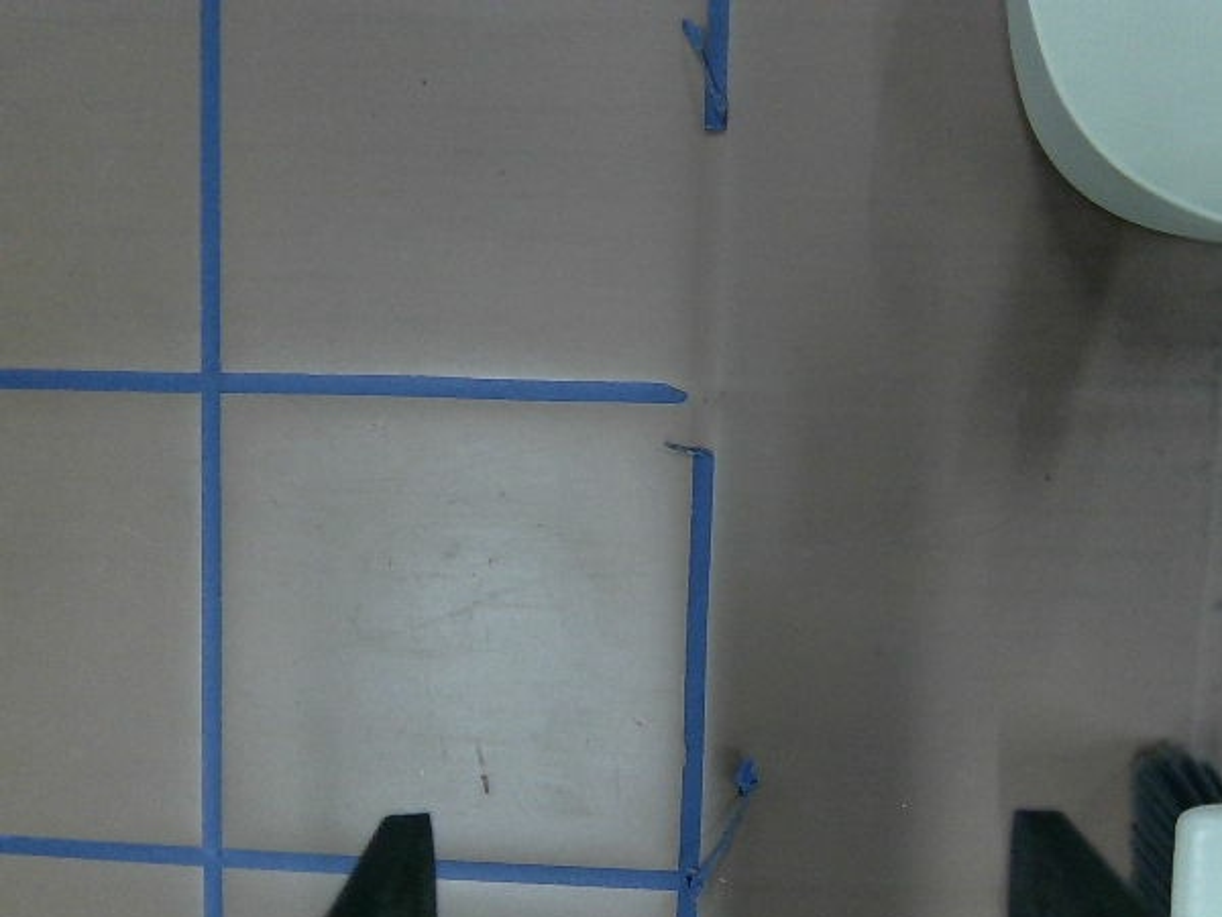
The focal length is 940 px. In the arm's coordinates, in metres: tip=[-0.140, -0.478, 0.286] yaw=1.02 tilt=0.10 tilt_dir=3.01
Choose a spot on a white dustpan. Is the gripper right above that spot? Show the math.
White dustpan: at (1165, 102)
Where the gripper would land: (712, 596)
Gap right in the image ~ 0.209 m
Gap up in the image ~ 0.225 m
Image right, in the arm's axes = (cos(yaw), sin(yaw)) = (cos(1.02), sin(1.02)) = (0.523, 0.852)
Image up, in the arm's axes = (-sin(yaw), cos(yaw)) = (-0.852, 0.523)
Move = gap right * image right + gap up * image up = 0.209 * (0.523, 0.852) + 0.225 * (-0.852, 0.523) = (-0.082, 0.296) m
Target = tip + move = (-0.140, -0.478) + (-0.082, 0.296) = (-0.222, -0.182) m
Length of the move = sqrt((-0.082)**2 + 0.296**2) = 0.307 m
Lined up (within 0.02 m)? 0.307 >= 0.02, so no
